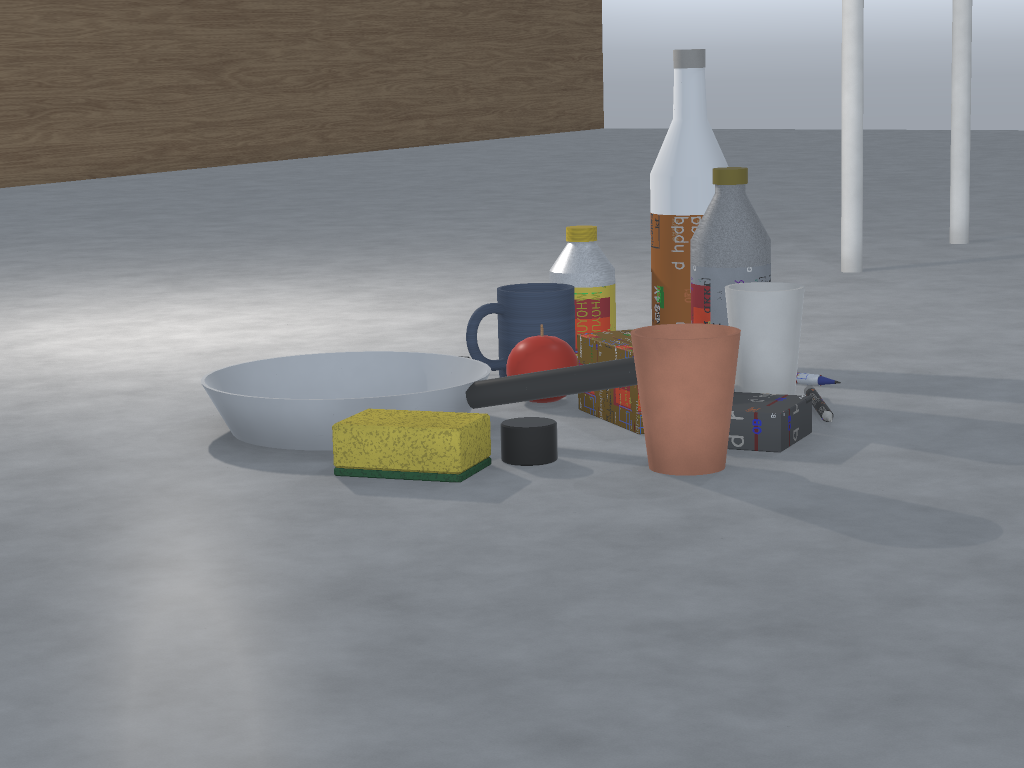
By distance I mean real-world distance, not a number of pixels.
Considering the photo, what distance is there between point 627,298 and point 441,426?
3.299ft

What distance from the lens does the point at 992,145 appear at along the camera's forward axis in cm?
532.4

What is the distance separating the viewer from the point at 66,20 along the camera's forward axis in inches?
188.51

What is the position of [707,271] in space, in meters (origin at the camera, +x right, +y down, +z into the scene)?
(0.166, -0.095, 1.691)

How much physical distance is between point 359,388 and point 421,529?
46.5 cm

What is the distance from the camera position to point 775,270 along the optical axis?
2673mm

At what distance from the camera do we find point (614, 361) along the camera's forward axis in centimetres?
154.6

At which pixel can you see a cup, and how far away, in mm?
(686, 394), 1431 mm

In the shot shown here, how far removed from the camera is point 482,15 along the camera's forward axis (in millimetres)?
6219

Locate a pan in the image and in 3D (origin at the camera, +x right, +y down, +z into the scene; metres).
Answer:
(377, 380), at (-0.119, -0.003, 1.760)

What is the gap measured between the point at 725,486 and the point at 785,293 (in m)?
0.26

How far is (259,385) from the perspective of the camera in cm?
172.5

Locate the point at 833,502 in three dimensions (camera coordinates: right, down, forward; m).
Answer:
(0.218, 0.080, 1.355)

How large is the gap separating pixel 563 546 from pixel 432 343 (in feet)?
2.86

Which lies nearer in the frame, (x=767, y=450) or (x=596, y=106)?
(x=767, y=450)

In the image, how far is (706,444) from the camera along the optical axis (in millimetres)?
1444

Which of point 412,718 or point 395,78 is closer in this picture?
point 412,718

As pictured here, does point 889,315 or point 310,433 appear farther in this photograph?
point 889,315

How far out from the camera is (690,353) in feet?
4.67
